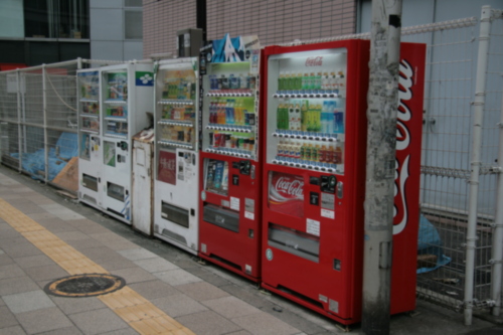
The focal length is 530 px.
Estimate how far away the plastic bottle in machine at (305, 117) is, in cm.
555.9
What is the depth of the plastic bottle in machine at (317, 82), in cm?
538.7
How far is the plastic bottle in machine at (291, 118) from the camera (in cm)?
566.6
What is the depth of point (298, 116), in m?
5.609
